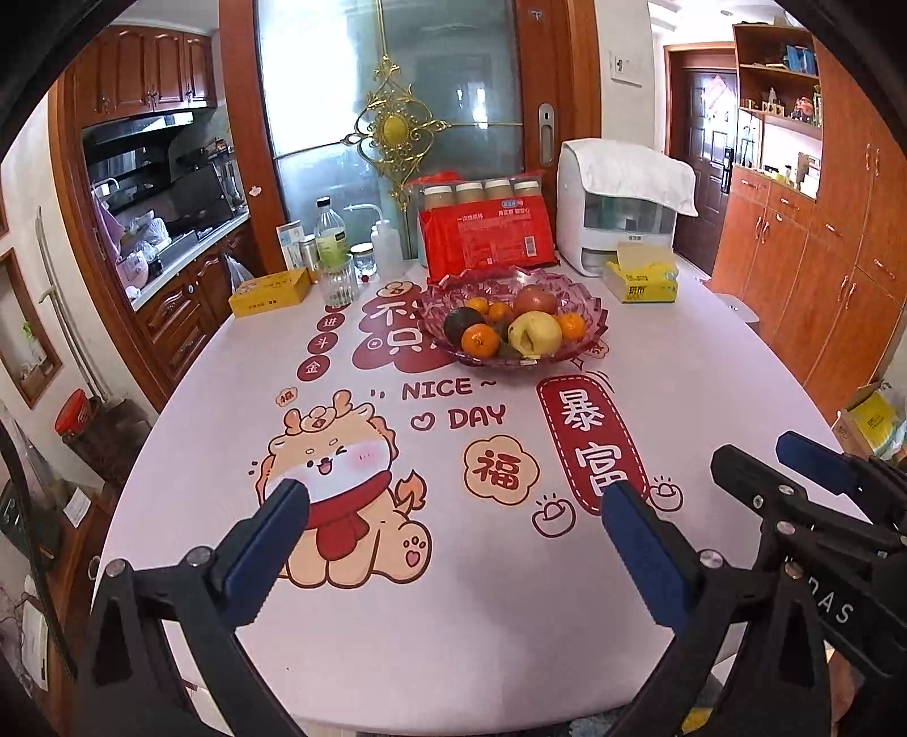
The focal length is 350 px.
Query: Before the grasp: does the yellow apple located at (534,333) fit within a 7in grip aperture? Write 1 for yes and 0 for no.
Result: 1
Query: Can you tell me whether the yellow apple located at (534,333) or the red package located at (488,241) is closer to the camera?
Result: The nearer one is the yellow apple.
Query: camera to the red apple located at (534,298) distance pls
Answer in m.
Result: About 0.502m from the camera.
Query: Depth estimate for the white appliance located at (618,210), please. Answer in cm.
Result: 58.4cm.
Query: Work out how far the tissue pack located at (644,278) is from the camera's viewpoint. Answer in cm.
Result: Roughly 57.3cm.
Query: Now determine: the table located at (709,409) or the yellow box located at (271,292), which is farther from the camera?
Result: I think the yellow box.
